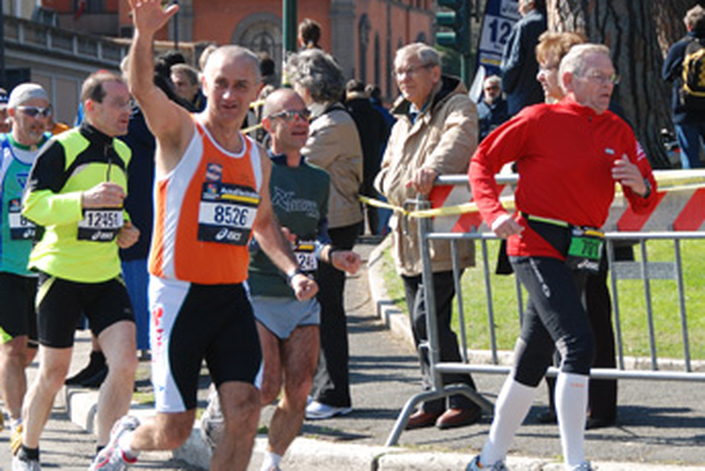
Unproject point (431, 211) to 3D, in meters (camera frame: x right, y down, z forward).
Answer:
(0.41, -0.12, 9.54)

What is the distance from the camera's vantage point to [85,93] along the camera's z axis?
8.41 metres

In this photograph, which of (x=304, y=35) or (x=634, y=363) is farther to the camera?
(x=304, y=35)

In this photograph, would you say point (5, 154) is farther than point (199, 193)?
Yes

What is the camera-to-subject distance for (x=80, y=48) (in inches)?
2846

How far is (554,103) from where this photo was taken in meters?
8.34

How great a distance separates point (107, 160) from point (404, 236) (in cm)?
212

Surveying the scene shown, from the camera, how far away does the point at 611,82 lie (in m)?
8.27

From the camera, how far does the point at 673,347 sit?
1109 cm

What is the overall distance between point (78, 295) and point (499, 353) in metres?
3.50

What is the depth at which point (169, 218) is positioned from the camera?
272 inches

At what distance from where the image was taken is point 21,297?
9.37m

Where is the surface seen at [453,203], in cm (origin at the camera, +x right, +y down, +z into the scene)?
(54, -17, 978)

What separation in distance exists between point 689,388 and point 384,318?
4497mm

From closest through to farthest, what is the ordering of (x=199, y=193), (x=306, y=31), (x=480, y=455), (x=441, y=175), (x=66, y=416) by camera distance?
(x=199, y=193)
(x=480, y=455)
(x=441, y=175)
(x=66, y=416)
(x=306, y=31)

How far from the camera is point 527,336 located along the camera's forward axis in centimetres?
806

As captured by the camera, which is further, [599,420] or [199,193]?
[599,420]

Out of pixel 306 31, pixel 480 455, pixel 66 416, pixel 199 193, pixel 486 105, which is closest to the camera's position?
pixel 199 193

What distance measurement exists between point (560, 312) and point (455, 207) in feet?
5.83

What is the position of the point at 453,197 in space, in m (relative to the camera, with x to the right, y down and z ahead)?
(0.53, -0.20, 9.76)

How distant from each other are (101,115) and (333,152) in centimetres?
228

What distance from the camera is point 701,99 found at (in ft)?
62.5

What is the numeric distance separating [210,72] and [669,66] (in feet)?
40.7
